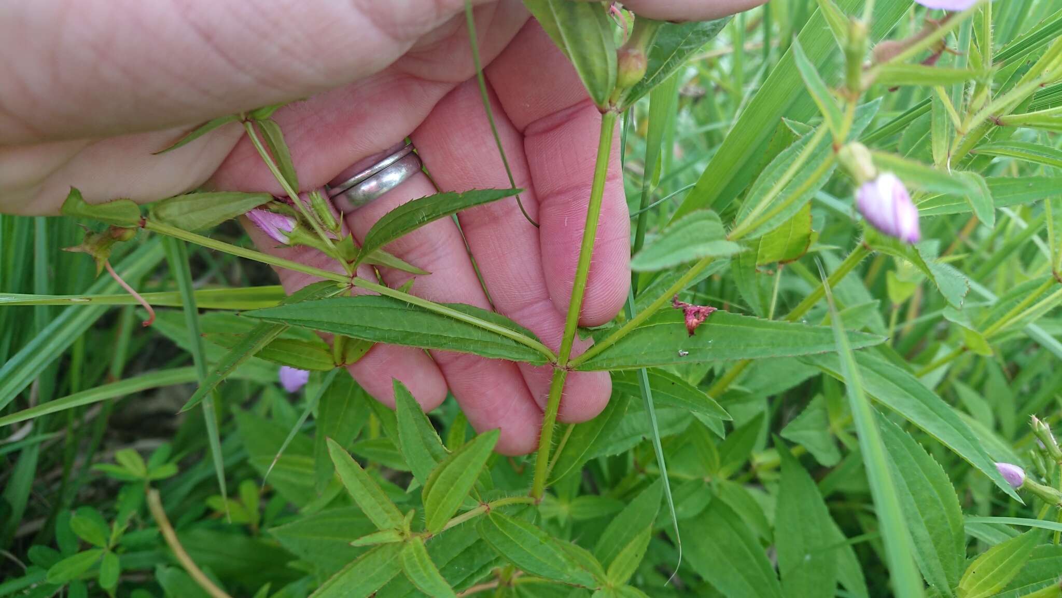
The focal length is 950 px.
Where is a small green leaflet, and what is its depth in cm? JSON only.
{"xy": [402, 325], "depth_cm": 18.9}
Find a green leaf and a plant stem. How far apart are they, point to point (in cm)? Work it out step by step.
Green leaf: pixel (715, 342), depth ≈ 17.4 cm
Plant stem: pixel (587, 235), depth ≈ 17.8 cm
Gap across the image ≈ 3.0 cm
Depth gap = 17.8 - 17.4 = 0.4 cm
Total distance = √(gap across the image² + depth gap²) = √(3.0² + 0.4²) = 3.0 cm
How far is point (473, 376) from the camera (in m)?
0.24
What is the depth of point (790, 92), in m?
0.22
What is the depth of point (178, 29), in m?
0.19
